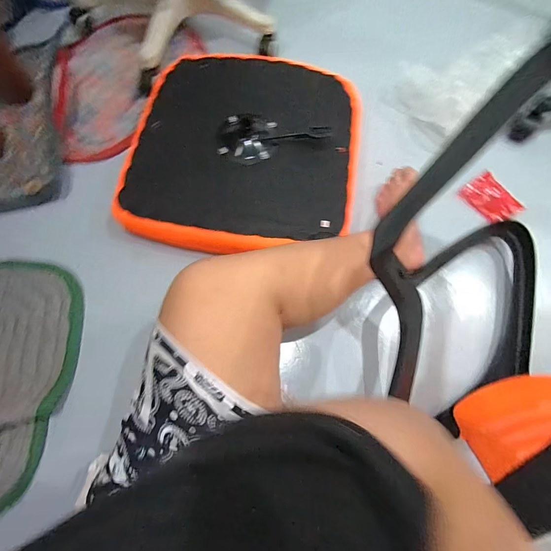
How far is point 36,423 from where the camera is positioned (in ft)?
1.579

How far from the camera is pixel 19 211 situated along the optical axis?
0.612 metres

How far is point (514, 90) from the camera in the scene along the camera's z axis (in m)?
0.276

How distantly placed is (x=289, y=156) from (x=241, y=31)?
421 millimetres

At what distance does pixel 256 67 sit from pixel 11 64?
63.3cm

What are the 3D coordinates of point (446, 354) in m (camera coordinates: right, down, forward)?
(0.310, 0.143, 0.533)

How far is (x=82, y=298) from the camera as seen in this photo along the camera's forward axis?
0.563 meters

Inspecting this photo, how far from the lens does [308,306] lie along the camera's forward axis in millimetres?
413

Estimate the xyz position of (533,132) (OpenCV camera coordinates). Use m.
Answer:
(0.562, -0.311, 0.639)

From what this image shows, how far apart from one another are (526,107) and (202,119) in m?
0.702

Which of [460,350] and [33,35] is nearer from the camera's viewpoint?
[460,350]

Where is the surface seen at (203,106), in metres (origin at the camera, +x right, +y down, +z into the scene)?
(-0.153, -0.360, 0.627)

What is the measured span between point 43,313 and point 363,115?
83.7cm

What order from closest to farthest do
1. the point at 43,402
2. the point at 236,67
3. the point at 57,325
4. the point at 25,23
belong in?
the point at 43,402
the point at 57,325
the point at 236,67
the point at 25,23

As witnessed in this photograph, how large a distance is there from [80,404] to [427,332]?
64.0cm

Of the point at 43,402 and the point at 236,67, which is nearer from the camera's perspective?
the point at 43,402

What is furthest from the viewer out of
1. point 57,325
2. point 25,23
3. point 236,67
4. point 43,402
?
point 25,23

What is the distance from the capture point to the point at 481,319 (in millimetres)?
547

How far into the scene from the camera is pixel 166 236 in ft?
1.806

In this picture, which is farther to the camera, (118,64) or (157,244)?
(118,64)

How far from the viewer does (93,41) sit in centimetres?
72.0

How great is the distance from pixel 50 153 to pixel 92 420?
555mm

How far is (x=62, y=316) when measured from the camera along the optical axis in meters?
0.547
